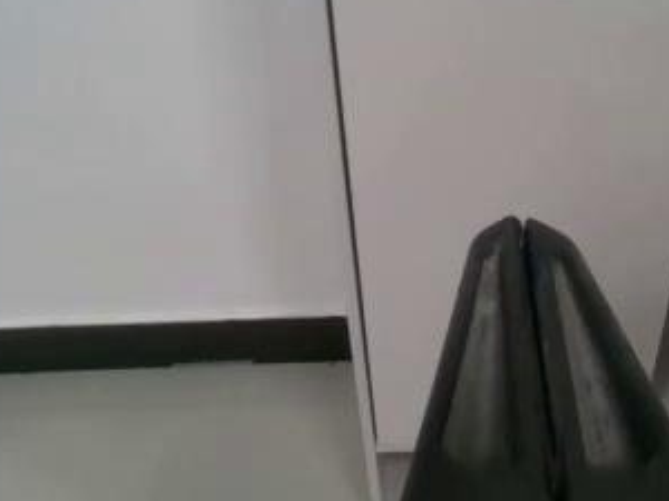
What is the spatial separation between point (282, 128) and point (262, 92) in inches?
1.70

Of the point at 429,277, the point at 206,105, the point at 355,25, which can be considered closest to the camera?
the point at 355,25

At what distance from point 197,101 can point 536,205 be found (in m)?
0.405

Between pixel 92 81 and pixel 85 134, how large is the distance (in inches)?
2.49

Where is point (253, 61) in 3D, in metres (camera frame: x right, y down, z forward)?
(-0.076, -0.190, 0.758)

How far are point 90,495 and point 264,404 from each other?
8.33 inches

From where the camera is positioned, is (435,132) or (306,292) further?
(306,292)

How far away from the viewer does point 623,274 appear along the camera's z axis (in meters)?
0.558

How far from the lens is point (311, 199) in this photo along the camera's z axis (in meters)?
0.844

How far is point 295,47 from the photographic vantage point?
744 mm

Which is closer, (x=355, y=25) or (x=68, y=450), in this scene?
(x=355, y=25)

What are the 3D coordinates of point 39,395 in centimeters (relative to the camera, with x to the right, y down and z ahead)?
(-35.9, 18.1, 97.2)

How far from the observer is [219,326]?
955 mm

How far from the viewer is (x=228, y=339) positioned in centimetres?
96.5

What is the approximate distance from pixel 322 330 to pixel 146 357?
0.232 m

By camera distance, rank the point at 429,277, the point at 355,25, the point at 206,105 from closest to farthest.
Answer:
the point at 355,25
the point at 429,277
the point at 206,105

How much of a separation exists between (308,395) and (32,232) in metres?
0.369

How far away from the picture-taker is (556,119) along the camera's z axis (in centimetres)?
48.9

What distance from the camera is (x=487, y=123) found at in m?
0.497

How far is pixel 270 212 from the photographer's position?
2.822 ft

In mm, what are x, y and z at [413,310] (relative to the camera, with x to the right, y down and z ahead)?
(67, 49, 596)

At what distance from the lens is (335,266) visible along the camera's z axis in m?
0.894

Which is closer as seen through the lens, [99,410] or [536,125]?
[536,125]
